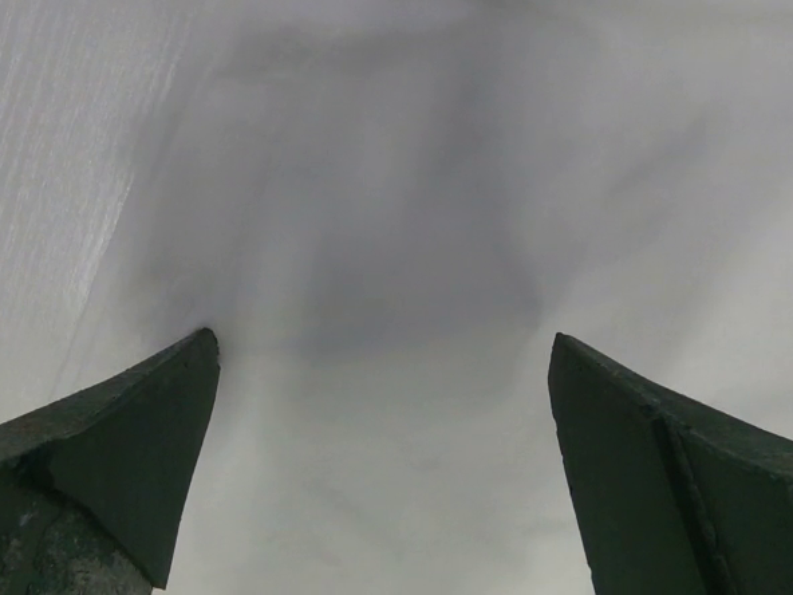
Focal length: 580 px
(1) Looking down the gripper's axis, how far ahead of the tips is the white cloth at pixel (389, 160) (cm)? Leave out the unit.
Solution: 3.0
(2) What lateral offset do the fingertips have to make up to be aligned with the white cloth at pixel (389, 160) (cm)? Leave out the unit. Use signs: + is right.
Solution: +0.2
